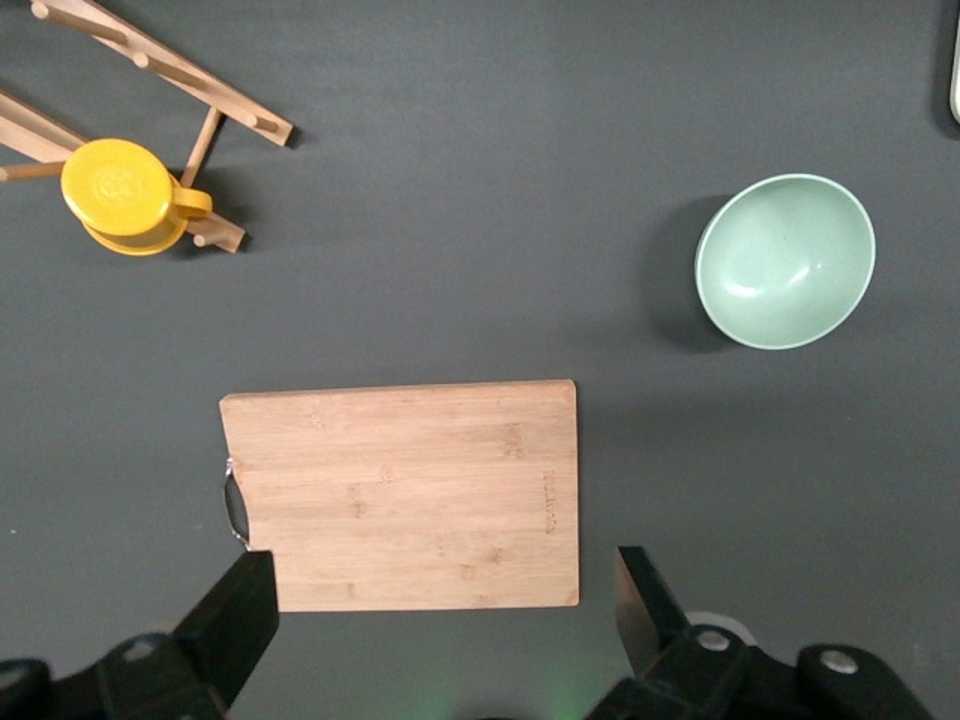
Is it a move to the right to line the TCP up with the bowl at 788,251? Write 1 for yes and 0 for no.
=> 1
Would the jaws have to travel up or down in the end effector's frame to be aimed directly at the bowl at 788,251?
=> up
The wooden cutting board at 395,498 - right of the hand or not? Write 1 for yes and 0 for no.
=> 0
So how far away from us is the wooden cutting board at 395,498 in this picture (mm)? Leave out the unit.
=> 563
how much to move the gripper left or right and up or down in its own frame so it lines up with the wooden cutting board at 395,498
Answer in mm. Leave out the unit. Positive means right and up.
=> (-77, -101)
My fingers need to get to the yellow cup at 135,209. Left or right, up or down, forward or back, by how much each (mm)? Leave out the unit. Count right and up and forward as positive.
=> (-235, 151, 255)
